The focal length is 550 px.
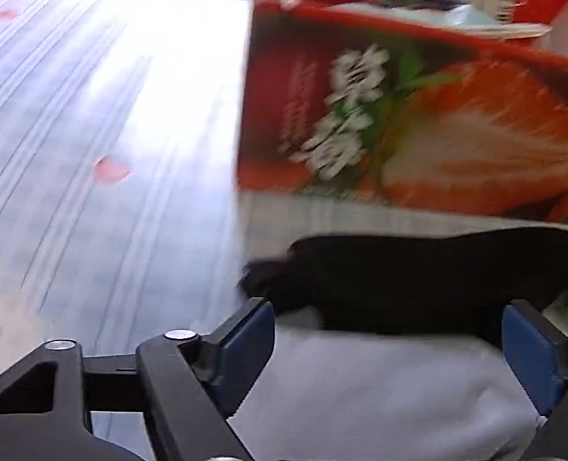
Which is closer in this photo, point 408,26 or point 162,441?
point 162,441

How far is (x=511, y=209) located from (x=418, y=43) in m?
0.148

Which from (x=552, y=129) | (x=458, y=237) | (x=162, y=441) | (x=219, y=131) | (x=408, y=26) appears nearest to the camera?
(x=162, y=441)

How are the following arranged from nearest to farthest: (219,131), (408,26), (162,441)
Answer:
1. (162,441)
2. (408,26)
3. (219,131)

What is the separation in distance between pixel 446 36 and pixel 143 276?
0.206 metres

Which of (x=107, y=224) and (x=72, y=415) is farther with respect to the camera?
(x=107, y=224)

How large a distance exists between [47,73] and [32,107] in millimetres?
50

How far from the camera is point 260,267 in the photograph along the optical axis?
30.3 centimetres

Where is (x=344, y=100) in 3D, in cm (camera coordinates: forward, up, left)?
(29.7, 7.2, -3.3)

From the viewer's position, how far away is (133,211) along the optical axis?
1.074 feet

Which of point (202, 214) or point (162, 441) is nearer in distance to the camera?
point (162, 441)

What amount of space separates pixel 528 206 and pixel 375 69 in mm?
155

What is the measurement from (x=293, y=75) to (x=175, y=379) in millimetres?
228

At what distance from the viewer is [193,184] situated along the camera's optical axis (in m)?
0.352

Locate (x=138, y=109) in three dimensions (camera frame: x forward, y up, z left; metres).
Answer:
(0.399, 0.088, 0.111)

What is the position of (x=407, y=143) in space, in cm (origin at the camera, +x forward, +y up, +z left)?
(31.7, 5.2, -7.3)

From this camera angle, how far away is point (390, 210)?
354mm

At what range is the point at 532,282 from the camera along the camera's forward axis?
29.9cm

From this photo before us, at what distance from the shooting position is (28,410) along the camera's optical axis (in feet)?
0.286

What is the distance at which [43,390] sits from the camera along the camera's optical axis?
0.092m

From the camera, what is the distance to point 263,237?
12.84 inches

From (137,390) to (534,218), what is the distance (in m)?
0.335

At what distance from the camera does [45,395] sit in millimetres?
92
